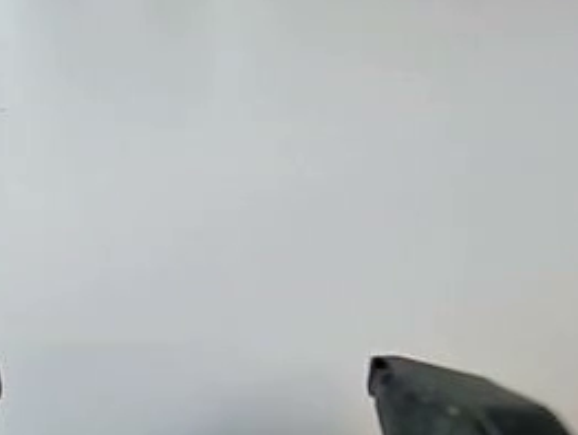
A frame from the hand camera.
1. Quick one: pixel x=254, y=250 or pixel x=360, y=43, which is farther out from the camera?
pixel x=360, y=43
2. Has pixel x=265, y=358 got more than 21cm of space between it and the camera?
No.
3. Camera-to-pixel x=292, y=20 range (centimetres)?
30.4
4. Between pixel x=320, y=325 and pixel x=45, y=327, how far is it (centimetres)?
5.6
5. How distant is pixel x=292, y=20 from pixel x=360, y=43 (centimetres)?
3.7
